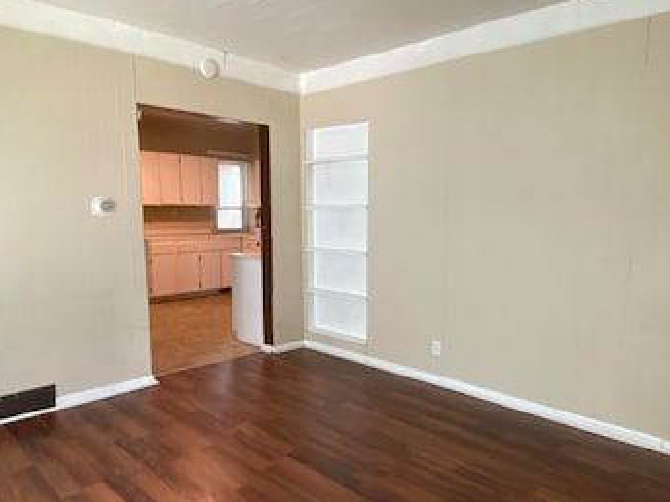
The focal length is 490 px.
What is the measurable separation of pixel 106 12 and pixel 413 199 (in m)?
2.59

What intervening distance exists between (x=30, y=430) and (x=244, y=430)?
4.49 ft

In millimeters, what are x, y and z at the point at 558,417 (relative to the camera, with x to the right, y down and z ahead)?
(1483, 1117, 3245)

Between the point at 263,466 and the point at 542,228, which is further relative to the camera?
the point at 542,228

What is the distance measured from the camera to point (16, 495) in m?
2.36

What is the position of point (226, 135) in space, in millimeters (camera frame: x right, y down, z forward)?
(-1763, -1861, 8112)

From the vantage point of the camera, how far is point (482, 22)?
3.51 metres

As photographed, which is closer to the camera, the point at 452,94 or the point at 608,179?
the point at 608,179

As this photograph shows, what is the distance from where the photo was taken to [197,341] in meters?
5.19

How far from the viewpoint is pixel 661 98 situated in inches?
111

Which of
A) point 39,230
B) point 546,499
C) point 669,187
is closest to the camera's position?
point 546,499

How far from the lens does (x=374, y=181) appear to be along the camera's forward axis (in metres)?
4.33

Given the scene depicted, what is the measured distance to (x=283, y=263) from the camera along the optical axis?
190 inches

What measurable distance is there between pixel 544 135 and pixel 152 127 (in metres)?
5.70

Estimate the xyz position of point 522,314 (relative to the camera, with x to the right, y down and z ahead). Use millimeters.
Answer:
(1303, 449, 3413)

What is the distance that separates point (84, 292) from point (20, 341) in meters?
0.51

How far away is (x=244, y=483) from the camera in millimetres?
2474

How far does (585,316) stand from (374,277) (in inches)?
69.7

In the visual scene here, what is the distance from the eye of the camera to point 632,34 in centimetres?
291

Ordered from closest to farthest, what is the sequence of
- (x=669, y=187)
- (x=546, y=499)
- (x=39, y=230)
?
(x=546, y=499) < (x=669, y=187) < (x=39, y=230)

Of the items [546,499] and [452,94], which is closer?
[546,499]

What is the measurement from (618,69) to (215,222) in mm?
6436

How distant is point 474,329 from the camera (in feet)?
12.1
